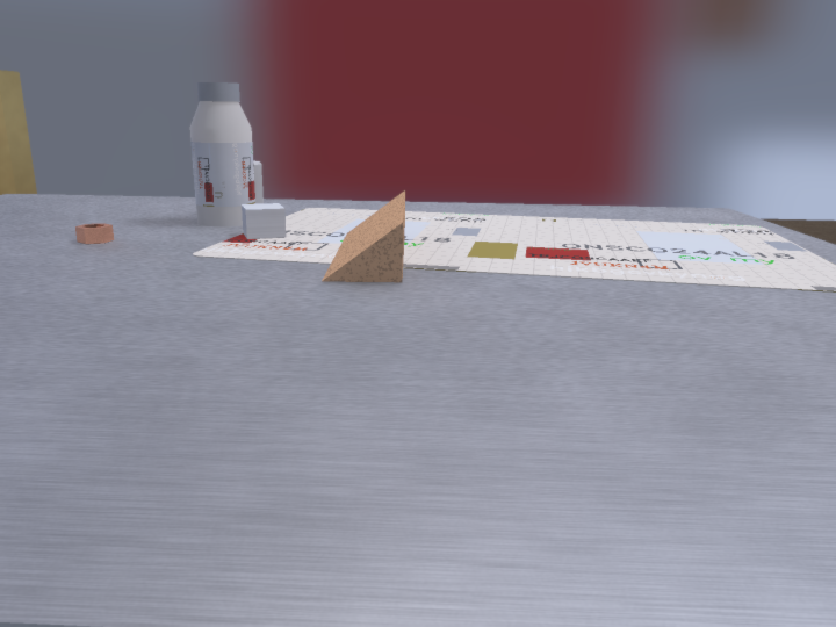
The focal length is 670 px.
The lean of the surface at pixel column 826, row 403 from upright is 90°.
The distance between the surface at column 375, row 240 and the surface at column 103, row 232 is 20.4cm.
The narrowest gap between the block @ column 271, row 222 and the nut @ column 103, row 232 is 8.4cm.
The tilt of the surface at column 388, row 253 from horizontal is 90°.
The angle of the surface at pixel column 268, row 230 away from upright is 0°.
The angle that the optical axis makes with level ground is 17°.
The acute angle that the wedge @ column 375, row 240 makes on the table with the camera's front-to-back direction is 1°.
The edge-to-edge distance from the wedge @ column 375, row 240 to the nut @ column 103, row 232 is 15.2cm.
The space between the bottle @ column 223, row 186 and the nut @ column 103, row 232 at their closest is 7.4cm.
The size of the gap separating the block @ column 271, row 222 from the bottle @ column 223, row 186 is 3.4cm.
